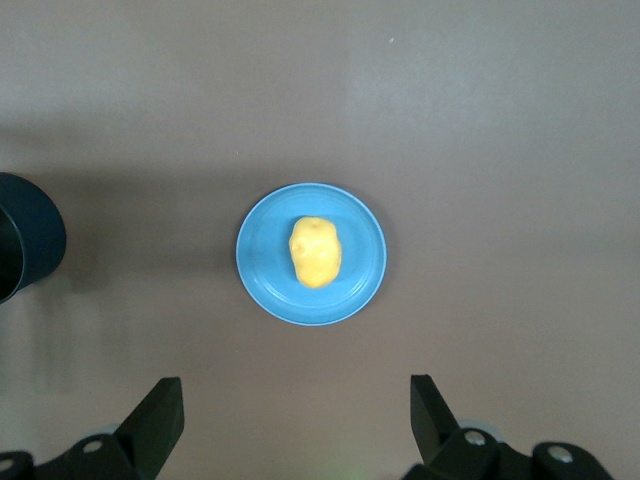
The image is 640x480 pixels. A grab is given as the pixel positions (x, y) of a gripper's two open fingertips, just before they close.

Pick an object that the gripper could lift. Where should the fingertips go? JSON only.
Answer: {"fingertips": [[285, 251], [348, 245]]}

